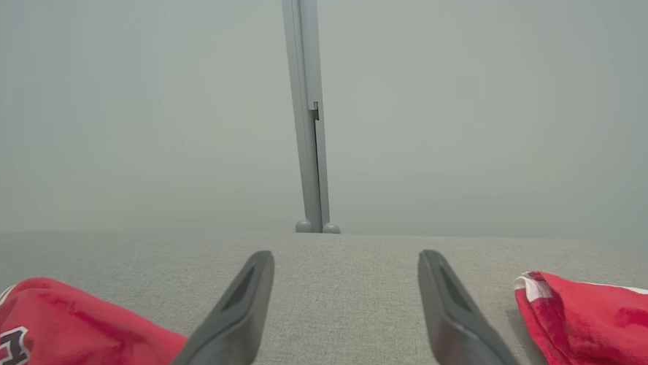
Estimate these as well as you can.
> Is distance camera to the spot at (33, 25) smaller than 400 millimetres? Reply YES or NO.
NO
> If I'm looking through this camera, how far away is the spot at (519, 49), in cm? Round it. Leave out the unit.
62
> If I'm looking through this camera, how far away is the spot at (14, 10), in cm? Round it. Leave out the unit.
80
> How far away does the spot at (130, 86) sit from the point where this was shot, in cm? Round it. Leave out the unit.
81
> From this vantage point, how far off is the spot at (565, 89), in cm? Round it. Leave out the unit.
62
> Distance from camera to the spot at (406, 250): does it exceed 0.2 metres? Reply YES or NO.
YES
